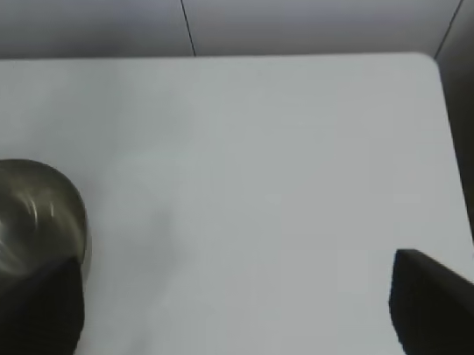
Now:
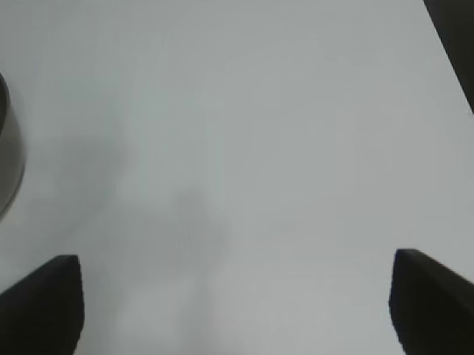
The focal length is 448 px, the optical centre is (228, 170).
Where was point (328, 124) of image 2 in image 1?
[343, 252]
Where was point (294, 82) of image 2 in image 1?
[319, 201]
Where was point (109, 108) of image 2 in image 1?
[156, 210]
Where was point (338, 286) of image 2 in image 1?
out of view
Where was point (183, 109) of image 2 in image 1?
[220, 219]
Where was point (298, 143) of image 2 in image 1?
[315, 269]
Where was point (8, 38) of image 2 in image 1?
[69, 119]
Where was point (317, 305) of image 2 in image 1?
out of view
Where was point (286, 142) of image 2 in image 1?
[306, 267]
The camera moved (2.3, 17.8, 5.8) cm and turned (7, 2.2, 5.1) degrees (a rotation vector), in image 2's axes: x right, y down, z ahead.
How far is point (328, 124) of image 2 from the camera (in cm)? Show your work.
Match in image 1: (343, 252)
Lens distortion: small
With the camera's turn undone = (343, 252) rotated by (-7, -2.2, -5.1) degrees = (337, 299)
Parallax in y = 299 - 124 = 175 px
Pixels from centre = 299 - 170 = 129 px
Depth = (focal length × move down - pixels from centre × move ahead) / parallax = (448 × 17.8 - 129 × 5.8) / 175 = (7974.4 - 748.2) / 175 = 7226.2 / 175 = 41.3 cm
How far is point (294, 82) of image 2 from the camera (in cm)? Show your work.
Match in image 1: (319, 201)
Lens distortion: small
With the camera's turn undone = (319, 201) rotated by (-7, -2.2, -5.1) degrees = (307, 249)
Parallax in y = 249 - 82 = 167 px
Pixels from centre = 249 - 170 = 79 px
Depth = (focal length × move down - pixels from centre × move ahead) / parallax = (448 × 17.8 - 79 × 5.8) / 167 = (7974.4 - 458.2) / 167 = 7516.2 / 167 = 45.0 cm
